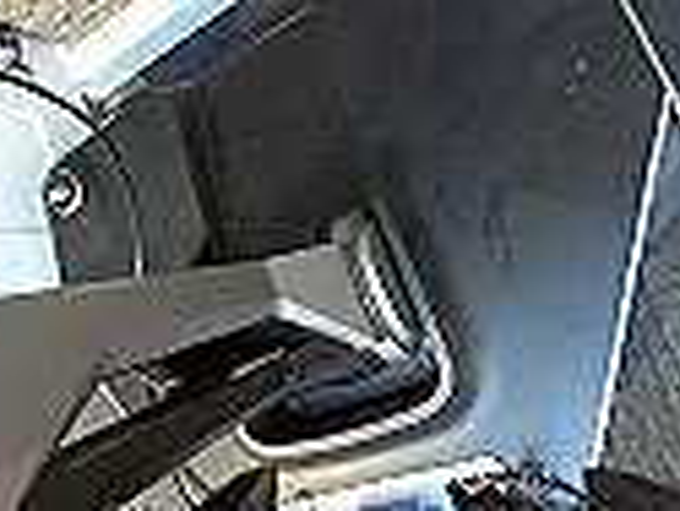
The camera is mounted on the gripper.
Relative to the camera, the point at <73, 394> sits at a depth of 14.7 centimetres.
The z-distance from the camera to the point at <633, 192> is 35.0 centimetres.
From where the picture was taken, the point at <563, 35> is about 37.4 centimetres away.
From where the picture was taken, the point at <78, 263> is about 58.7 centimetres away.
When the point at <149, 149> and the point at <655, 171> are compared by camera distance, the farther is the point at <149, 149>.
